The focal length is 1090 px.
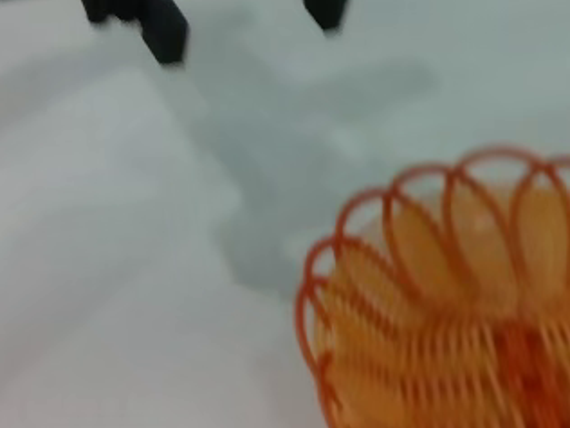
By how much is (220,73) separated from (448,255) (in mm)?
287

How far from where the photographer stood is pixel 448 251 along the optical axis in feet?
1.12

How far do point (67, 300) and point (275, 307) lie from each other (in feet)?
0.27

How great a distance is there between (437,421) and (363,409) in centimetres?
2.6

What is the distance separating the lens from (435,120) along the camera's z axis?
525 mm

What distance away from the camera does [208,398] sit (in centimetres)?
37.3

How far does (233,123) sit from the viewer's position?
546 mm

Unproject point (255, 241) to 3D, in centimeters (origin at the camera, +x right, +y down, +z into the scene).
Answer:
(-1.2, 1.1, 45.3)

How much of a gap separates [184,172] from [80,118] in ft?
0.29

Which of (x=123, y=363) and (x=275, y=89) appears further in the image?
(x=275, y=89)

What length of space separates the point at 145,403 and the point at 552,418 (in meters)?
0.14

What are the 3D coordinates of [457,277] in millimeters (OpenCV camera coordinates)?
(54, 20, 339)

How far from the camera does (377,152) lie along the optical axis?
1.653 ft

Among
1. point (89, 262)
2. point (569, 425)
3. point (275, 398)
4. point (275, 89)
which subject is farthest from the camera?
point (275, 89)

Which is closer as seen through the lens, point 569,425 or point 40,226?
point 569,425

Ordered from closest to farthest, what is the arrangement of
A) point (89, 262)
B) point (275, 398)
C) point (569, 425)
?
point (569, 425)
point (275, 398)
point (89, 262)

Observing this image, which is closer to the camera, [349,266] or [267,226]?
[349,266]

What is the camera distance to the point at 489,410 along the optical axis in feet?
0.98

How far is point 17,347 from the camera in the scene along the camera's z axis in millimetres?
411

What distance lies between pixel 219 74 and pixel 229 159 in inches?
3.88

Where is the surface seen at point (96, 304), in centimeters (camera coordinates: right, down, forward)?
(-7.1, 3.4, 42.9)

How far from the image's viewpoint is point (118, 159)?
528mm

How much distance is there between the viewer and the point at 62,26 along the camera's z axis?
68.5cm
